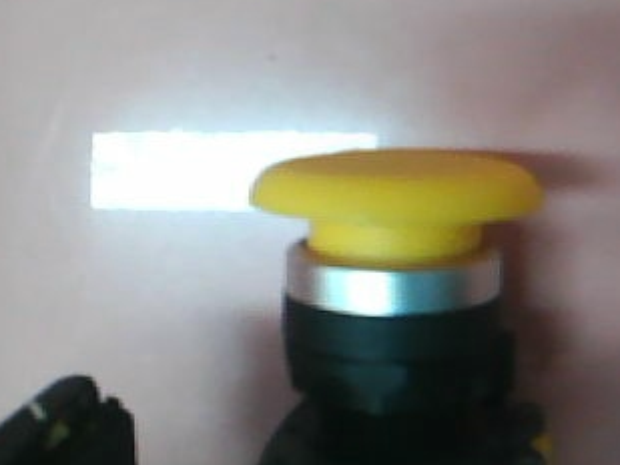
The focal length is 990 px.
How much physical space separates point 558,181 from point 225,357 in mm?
60

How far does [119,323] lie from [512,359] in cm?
6.4

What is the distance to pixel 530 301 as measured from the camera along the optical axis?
0.497ft

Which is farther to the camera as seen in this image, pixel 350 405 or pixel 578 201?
pixel 578 201

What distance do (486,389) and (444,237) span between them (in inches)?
0.87

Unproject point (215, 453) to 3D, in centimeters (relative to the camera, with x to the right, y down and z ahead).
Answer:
(-1.5, 3.5, 16.3)

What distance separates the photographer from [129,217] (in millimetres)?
163

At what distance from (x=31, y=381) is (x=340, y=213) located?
0.243 ft

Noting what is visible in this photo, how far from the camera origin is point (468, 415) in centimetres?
13.1

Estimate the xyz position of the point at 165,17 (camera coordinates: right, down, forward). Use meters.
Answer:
(-0.023, -0.034, 0.159)

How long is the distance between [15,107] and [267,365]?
5.8 cm

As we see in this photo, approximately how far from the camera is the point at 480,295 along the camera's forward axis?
12.3 centimetres

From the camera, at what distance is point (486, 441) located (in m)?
0.129

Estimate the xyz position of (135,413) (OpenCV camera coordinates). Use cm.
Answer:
(-2.8, 2.9, 16.6)

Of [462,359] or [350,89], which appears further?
[350,89]

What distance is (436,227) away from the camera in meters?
0.121

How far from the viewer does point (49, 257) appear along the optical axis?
16.6 centimetres

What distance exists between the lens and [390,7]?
152 mm

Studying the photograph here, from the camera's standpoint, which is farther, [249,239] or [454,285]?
[249,239]

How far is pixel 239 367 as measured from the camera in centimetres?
16.2
